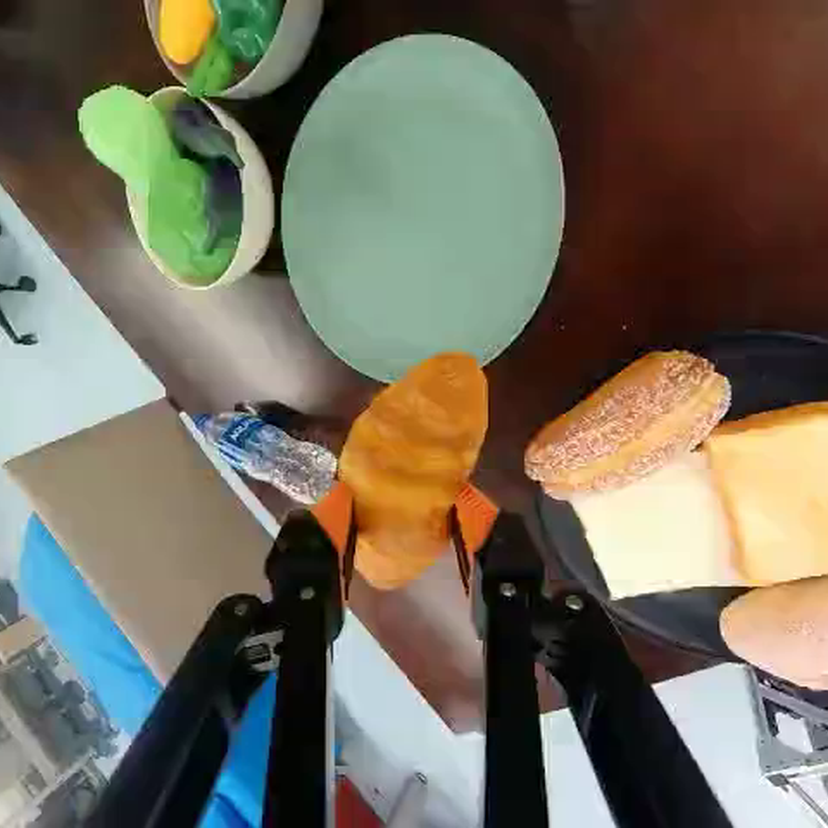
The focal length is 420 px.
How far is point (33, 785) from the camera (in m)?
3.932
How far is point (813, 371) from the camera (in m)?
0.255
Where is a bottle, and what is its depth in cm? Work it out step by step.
Location: (301, 466)
Edges: (252, 475), (274, 426)
Size in pixels = √((274 - 252)² + (475 - 426)²) = 54 px
True size ≈ 5.9 cm
Distance from the camera = focal length × true size / size in pixels = 420 × 5.9 / 54 = 45.9 cm
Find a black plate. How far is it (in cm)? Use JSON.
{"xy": [778, 370], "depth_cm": 26.3}
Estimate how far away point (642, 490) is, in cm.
30.7
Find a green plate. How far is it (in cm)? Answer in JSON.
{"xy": [423, 188], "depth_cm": 33.3}
